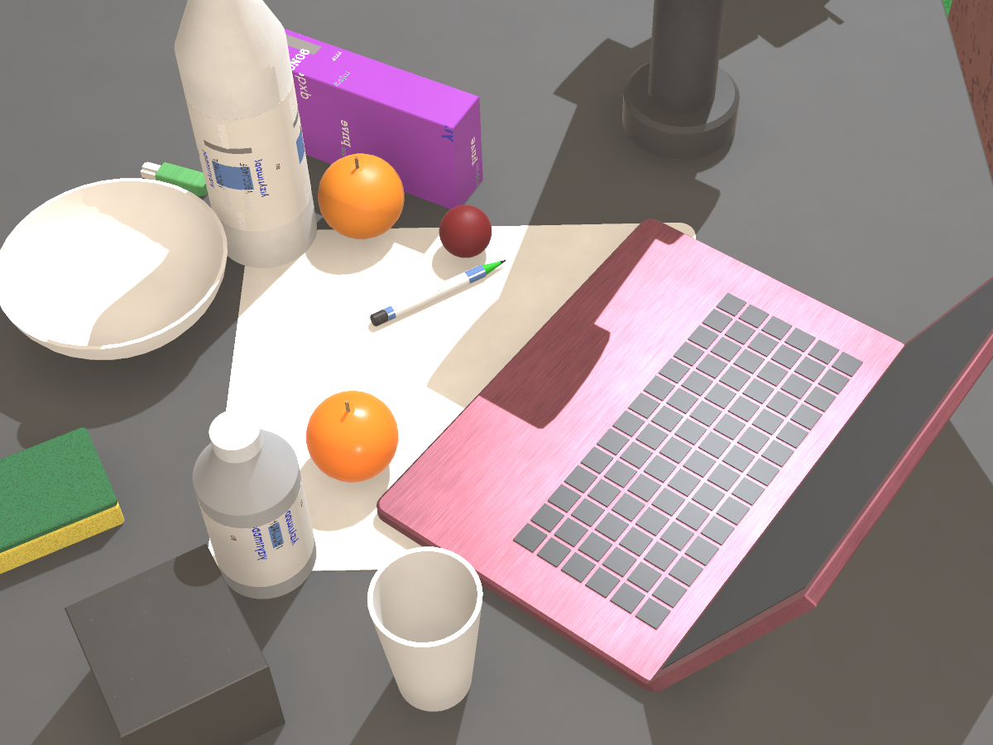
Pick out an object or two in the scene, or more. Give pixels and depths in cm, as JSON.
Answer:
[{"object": "bowl", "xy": [112, 268], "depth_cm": 118.1}, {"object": "ball", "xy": [465, 231], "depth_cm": 115.4}]

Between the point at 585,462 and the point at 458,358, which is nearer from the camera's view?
the point at 585,462

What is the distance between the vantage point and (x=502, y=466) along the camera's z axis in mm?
1048

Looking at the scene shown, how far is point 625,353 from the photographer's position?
3.630 feet

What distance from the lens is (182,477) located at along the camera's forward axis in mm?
1065

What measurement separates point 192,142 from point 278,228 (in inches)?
6.59

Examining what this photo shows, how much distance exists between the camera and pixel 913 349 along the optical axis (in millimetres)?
1052

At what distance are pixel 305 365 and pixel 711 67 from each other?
0.39 m

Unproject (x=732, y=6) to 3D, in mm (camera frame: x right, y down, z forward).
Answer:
(207, -320, 1365)

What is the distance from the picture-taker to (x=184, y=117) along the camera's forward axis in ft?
4.24

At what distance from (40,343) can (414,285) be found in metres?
0.27

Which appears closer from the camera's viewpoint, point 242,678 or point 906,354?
point 242,678

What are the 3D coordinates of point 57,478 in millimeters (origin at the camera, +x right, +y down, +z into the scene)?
(-291, 70, 1032)

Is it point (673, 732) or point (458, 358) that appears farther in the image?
point (458, 358)

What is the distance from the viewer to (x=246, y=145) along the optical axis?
108.5cm

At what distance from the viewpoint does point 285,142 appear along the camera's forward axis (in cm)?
110.3

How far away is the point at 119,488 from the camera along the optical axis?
3.477ft

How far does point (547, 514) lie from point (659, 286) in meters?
0.22
